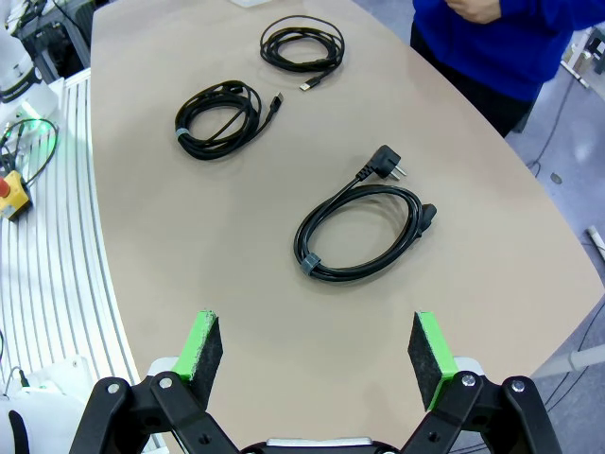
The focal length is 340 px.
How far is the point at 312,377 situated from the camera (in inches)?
12.76

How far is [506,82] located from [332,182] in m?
0.47

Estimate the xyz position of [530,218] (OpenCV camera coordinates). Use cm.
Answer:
(31.9, -2.5, 40.7)

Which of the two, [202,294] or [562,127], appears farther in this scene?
[562,127]

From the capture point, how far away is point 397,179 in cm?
42.9

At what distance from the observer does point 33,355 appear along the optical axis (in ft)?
1.47

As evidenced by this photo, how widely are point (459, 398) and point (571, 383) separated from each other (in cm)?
159.0

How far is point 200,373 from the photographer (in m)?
0.10

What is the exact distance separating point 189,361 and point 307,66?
0.52 meters

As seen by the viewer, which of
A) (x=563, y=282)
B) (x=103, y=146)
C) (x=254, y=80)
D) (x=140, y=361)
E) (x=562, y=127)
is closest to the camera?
(x=140, y=361)

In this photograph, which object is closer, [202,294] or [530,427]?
[530,427]

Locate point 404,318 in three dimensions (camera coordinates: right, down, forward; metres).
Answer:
(0.108, 0.089, 0.350)

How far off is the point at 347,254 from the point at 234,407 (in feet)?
0.67

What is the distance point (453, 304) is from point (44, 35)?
8.437 feet

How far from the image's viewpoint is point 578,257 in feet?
1.25

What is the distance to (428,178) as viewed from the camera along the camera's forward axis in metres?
0.43

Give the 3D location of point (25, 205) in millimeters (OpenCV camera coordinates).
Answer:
(-622, -67, 583)

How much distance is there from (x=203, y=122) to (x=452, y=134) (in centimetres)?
37.2

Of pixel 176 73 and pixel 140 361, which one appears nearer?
pixel 140 361

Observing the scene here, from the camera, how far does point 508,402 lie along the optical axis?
77mm

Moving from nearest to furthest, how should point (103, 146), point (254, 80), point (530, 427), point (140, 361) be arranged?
point (530, 427) → point (140, 361) → point (103, 146) → point (254, 80)

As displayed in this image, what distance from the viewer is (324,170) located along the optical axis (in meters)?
0.43

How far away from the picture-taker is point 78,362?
1.437 ft
